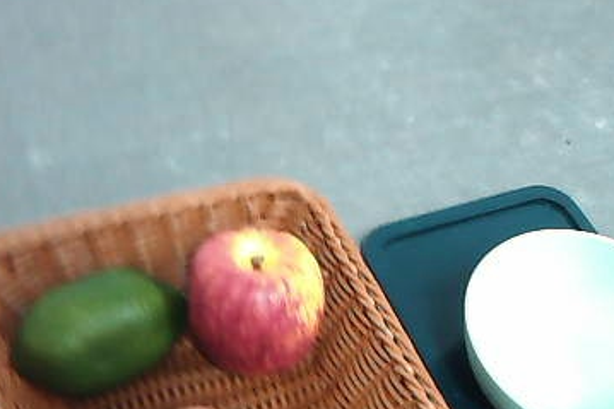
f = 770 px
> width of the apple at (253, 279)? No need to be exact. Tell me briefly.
The apple at (253, 279) measures 68 millimeters across.
